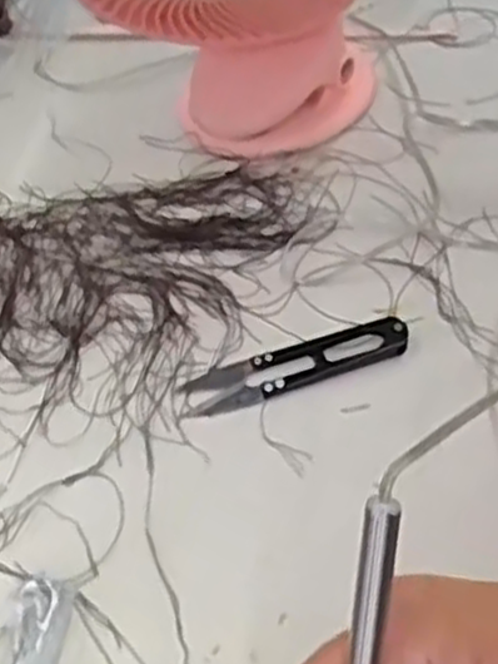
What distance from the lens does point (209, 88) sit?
0.499m

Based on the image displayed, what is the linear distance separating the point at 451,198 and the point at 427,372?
0.335 ft

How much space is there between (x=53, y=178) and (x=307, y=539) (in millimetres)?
233

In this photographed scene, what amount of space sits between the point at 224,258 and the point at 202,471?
11.5cm

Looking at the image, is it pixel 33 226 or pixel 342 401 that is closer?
pixel 342 401

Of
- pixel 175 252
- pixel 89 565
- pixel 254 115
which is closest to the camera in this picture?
pixel 89 565

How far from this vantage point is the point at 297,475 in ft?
1.222

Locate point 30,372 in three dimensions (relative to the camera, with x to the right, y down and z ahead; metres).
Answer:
(-0.098, 0.018, 0.411)

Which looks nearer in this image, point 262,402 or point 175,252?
point 262,402

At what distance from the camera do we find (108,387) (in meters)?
0.403

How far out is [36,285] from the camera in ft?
1.442

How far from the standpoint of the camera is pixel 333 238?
44.6cm

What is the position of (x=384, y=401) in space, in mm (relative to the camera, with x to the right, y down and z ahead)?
(57, 29, 389)

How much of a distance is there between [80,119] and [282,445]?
0.243 m

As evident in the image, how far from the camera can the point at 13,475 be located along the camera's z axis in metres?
0.380

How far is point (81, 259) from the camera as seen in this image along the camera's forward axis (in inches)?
17.53

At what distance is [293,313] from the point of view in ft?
1.390

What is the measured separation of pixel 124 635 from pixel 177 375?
11.4cm

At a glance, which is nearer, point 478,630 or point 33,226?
point 478,630

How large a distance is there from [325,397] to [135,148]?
19.0 cm

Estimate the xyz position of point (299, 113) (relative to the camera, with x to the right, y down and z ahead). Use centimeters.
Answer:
(2.8, -11.9, 49.4)

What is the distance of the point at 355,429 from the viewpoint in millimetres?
382

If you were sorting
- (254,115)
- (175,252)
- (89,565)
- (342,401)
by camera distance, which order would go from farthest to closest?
(254,115), (175,252), (342,401), (89,565)
